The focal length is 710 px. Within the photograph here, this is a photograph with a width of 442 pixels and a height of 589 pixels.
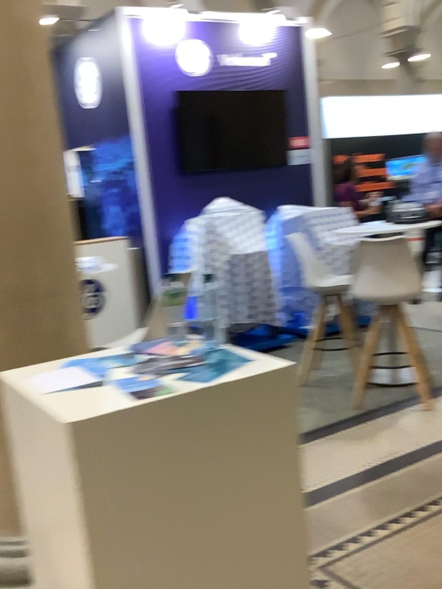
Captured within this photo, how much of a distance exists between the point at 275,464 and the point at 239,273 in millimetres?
554

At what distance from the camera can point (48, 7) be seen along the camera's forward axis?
2420 millimetres

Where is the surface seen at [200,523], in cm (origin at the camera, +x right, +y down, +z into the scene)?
(-5, 55, 169)

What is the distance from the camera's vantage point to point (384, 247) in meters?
4.27

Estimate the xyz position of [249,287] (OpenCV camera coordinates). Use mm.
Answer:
(82, -21, 2022)

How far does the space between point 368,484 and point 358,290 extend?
4.41 feet

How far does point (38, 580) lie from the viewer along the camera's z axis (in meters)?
2.08

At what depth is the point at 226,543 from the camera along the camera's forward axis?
5.68 feet

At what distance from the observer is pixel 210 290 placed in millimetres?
2043

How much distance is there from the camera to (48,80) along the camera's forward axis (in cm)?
243

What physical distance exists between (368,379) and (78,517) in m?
3.26

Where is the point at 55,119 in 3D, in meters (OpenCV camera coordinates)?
(-0.57, -0.60, 2.46)

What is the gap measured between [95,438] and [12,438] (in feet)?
1.35

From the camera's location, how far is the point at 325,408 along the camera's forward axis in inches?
172

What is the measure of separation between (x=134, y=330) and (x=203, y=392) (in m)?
1.08

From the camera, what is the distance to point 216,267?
2.03 metres

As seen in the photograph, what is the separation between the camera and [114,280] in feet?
8.64
